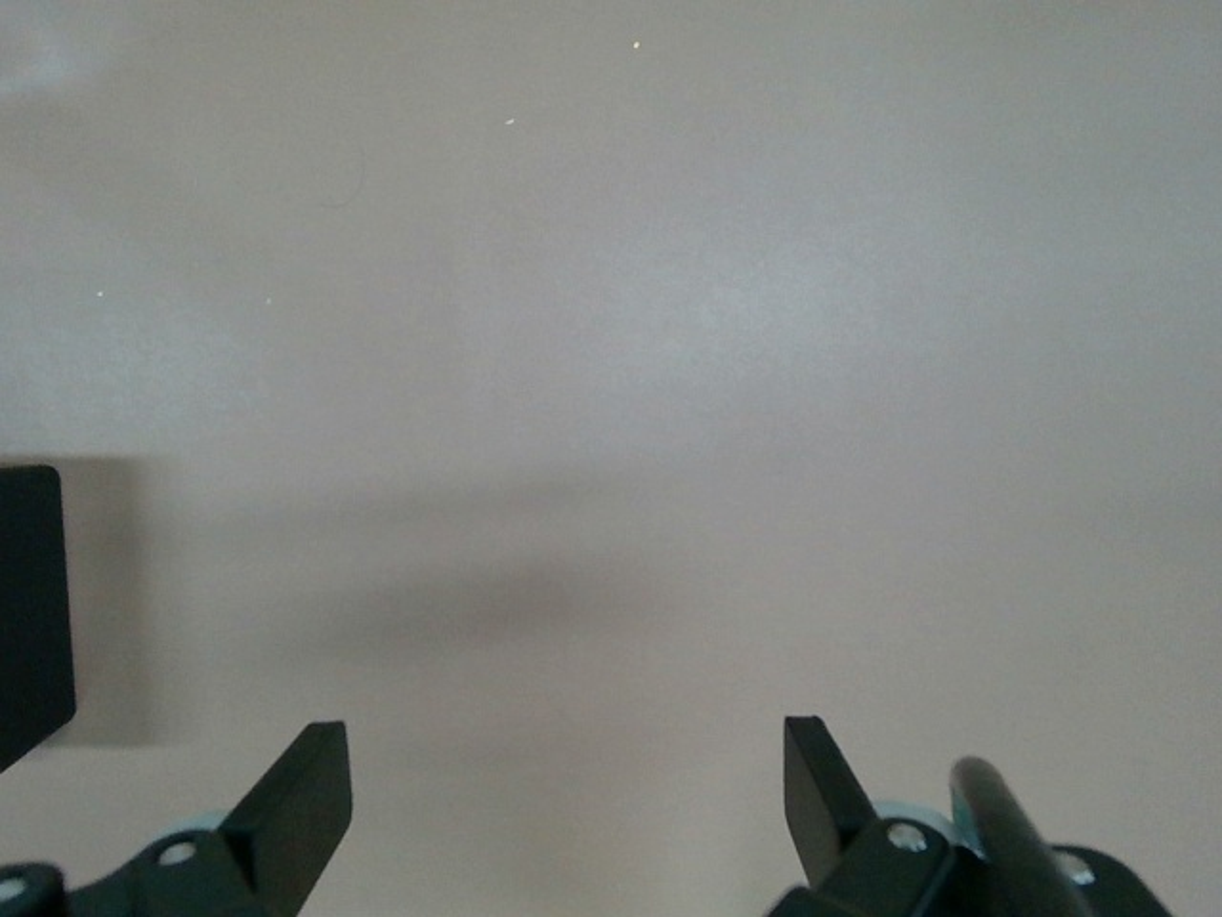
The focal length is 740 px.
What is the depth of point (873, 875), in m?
0.10
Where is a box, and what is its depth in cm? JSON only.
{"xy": [33, 612], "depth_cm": 57.2}
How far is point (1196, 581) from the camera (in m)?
0.60
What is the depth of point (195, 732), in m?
0.64
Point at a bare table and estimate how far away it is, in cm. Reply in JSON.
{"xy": [631, 344], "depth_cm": 59.4}
